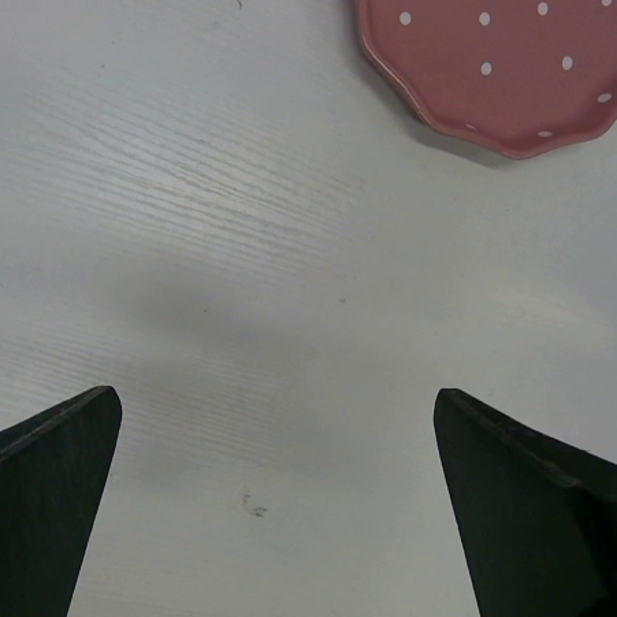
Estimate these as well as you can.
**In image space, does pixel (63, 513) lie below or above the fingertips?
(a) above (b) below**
(b) below

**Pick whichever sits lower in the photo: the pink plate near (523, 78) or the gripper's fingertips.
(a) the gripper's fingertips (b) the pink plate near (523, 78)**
(a) the gripper's fingertips

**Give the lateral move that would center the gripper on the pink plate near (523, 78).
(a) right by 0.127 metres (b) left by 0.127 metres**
(a) right by 0.127 metres

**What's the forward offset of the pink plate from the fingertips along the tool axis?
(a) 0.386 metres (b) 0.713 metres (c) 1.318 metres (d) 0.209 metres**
(d) 0.209 metres

